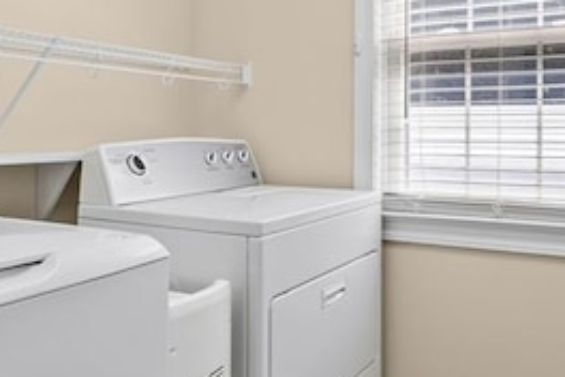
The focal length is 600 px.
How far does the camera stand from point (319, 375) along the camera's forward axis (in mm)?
1764

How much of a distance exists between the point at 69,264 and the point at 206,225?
59cm

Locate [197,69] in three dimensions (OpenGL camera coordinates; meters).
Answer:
(-0.34, 0.50, -2.50)

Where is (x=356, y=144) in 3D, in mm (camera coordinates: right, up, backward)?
(279, 166, -2179)

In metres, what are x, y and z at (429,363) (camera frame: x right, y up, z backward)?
(0.52, -0.60, -2.11)

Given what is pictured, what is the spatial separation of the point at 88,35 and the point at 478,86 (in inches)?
53.4

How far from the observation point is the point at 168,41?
245 centimetres

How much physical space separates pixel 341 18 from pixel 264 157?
624 millimetres

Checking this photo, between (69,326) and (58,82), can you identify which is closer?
(69,326)

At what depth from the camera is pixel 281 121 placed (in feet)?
7.73

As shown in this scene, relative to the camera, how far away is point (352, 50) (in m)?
2.16

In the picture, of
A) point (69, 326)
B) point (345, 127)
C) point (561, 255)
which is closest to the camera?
point (69, 326)

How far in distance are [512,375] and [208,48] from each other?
1.70 meters

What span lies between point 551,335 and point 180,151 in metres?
1.35

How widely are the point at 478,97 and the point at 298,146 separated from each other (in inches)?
28.1

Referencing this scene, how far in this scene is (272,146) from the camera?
2387 mm

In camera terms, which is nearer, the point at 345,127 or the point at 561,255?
the point at 561,255

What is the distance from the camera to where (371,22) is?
2.12m

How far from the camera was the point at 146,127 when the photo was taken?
93.7 inches

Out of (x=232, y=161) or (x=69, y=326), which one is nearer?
(x=69, y=326)

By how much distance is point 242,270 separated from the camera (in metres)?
1.53

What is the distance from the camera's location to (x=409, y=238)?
2.10 m

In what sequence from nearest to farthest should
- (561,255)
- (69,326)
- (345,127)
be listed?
(69,326) → (561,255) → (345,127)
